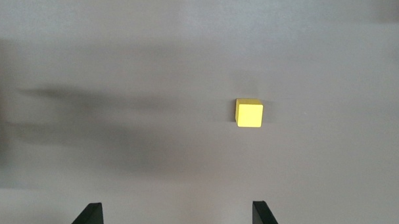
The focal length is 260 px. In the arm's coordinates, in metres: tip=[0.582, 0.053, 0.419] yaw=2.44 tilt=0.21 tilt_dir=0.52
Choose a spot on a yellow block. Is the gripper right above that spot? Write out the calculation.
Yellow block: pixel (249, 113)
Spot straight below the gripper: (201, 83)
Gap right in the picture ≈ 0.102 m
Gap up in the picture ≈ -0.057 m
Picture right, in the arm's axes = (cos(yaw), sin(yaw)) = (cos(2.44), sin(2.44)) = (-0.764, 0.645)
Picture up, in the arm's axes = (-sin(yaw), cos(yaw)) = (-0.645, -0.764)
Move = gap right × picture right + gap up × picture up = 0.102 × (-0.764, 0.645) + (-0.057) × (-0.645, -0.764) = (-0.041, 0.109) m
Target = tip + move = (0.582, 0.053) + (-0.041, 0.109) = (0.541, 0.162) m
Length of the move = √((-0.041)² + 0.109²) = 0.116 m
Lined up (within 0.02 m)? 0.116 ≥ 0.02, so no
